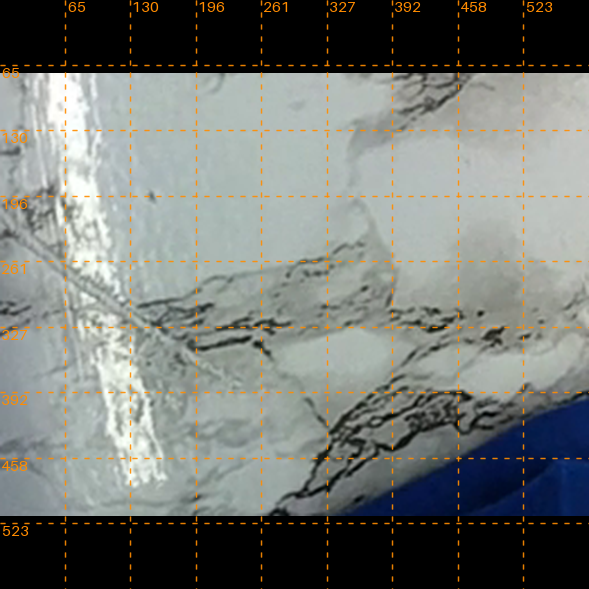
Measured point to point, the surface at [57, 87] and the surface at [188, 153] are 24 millimeters apart.
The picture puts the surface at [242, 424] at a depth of 125 millimeters.
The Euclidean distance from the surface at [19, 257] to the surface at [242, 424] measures 45 millimeters.
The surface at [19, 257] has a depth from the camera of 113 millimeters.
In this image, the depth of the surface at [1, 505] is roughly 110 millimeters.
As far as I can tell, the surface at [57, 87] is 116 millimeters from the camera.
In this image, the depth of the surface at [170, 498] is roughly 120 millimeters.
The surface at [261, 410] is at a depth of 126 millimeters.
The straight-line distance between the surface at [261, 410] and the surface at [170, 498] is 21 millimeters.
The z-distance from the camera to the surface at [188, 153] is 123 millimeters.
